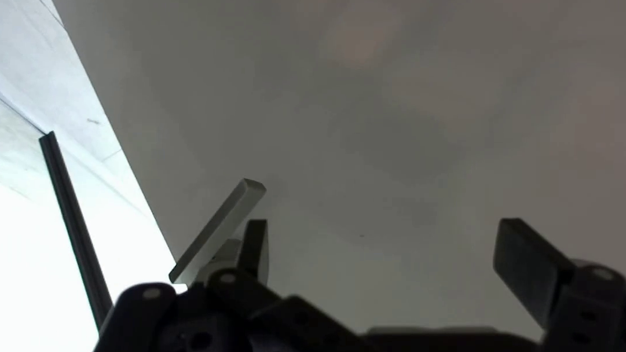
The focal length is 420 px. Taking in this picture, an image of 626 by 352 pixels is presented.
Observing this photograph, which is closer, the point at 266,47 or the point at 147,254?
the point at 266,47

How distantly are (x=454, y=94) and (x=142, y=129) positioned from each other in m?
0.358

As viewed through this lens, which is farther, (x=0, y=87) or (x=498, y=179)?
(x=0, y=87)

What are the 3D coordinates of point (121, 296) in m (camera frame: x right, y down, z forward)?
(-0.048, 0.030, 0.104)

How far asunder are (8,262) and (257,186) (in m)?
1.545

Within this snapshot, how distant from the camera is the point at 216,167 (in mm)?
406

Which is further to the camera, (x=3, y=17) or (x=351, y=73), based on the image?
(x=3, y=17)

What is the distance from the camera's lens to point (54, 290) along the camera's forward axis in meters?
1.594

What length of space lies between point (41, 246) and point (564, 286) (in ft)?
5.916

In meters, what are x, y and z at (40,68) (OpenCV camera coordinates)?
(-0.763, -0.301, 1.177)

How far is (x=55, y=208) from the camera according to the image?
151.6 centimetres

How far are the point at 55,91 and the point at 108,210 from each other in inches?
21.15

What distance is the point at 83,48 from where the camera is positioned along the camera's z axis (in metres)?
0.618

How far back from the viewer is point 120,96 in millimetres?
528

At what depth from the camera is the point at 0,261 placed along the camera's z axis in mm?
1426

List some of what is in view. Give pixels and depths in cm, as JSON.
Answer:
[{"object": "lever", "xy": [224, 224], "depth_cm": 31.2}]

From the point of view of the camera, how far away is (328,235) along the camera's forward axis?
0.336m

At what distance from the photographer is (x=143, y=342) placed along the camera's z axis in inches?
3.48
